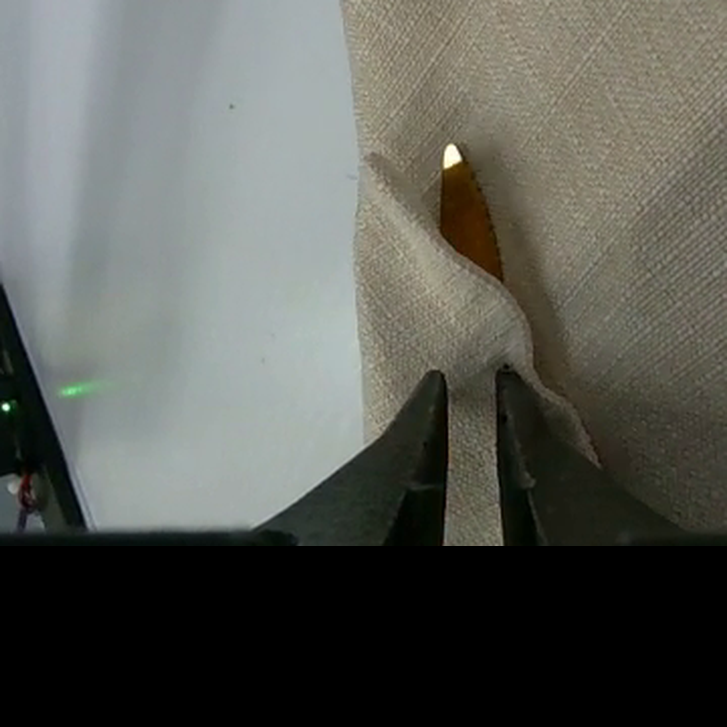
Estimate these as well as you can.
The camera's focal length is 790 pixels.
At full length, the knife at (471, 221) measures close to 24 mm.
